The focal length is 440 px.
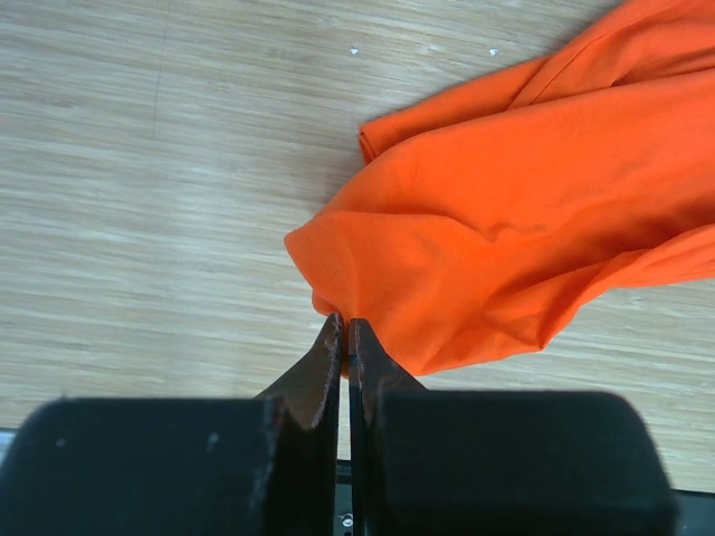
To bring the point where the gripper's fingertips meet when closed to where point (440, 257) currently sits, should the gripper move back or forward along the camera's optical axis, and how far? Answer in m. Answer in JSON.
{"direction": "forward", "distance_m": 0.112}

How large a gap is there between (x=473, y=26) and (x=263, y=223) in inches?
6.77

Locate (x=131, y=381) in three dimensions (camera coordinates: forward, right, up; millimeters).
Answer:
(320, -167, -82)

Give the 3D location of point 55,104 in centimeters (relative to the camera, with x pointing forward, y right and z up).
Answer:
(25.4, -17.8, 9.8)

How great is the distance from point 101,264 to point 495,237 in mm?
259

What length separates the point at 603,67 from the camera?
25.4 cm

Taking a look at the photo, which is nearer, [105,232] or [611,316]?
[105,232]

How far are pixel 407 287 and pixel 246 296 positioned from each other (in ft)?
0.392

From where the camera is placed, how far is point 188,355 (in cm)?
31.5

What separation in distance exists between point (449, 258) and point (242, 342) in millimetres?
156

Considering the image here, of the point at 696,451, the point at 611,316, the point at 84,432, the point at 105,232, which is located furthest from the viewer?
the point at 696,451

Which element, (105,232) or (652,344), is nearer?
(105,232)

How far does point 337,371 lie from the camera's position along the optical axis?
9.6 cm

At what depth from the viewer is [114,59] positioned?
0.814 ft

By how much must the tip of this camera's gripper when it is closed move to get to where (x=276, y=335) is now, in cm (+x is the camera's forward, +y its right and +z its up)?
(16.3, -5.5, -2.8)

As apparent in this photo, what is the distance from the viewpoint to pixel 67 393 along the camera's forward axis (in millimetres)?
321

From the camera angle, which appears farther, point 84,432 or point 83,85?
point 83,85

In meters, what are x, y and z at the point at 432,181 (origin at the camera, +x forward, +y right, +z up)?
(0.260, 0.044, 0.053)

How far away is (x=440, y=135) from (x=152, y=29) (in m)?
0.173

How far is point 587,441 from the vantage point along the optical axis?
32mm

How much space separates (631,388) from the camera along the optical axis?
0.342 metres

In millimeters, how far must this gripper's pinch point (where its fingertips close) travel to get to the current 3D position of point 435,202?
140

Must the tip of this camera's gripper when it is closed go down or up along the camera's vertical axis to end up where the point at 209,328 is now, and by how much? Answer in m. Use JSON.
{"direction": "down", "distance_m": 0.023}

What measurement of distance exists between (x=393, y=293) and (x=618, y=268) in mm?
151

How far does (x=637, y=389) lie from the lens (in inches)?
13.48

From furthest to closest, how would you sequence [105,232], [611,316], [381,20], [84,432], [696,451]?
[696,451] > [611,316] > [105,232] > [381,20] > [84,432]

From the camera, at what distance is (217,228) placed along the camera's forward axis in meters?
0.284
